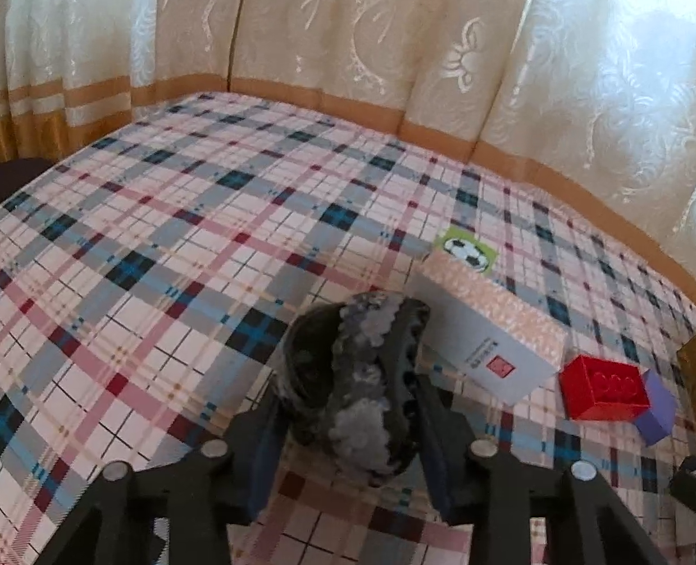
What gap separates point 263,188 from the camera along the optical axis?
234 millimetres

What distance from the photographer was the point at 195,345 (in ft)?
0.455

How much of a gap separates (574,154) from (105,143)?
49.7cm

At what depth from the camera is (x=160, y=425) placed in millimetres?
110

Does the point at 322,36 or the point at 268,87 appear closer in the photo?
the point at 322,36

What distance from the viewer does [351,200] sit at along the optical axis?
0.245m

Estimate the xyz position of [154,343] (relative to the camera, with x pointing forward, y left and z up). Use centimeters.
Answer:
(13.4, 8.6, -2.6)

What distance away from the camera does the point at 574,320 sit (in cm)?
20.9

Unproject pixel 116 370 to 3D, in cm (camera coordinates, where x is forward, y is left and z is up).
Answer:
(12.0, 9.9, -3.7)

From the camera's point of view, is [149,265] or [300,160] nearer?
[149,265]

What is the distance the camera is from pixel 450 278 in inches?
5.53

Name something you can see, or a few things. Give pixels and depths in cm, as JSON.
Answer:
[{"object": "box", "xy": [488, 340], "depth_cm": 13.6}, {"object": "plaid cloth", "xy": [135, 279], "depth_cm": 15.5}]

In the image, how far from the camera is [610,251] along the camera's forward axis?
31.4 centimetres

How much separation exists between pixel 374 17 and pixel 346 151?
0.157 m

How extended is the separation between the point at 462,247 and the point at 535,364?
7.7cm

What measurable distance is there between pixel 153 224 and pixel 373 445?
0.180 m

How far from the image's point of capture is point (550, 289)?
0.227 meters

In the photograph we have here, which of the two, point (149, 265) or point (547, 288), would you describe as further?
point (547, 288)
